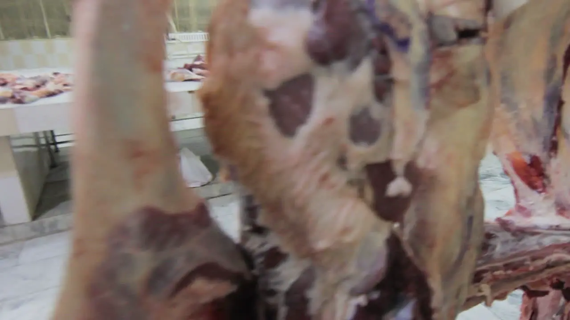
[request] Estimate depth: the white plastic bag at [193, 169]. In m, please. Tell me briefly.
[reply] The distance from the camera to the white plastic bag at [193, 169] is 4.70 metres.
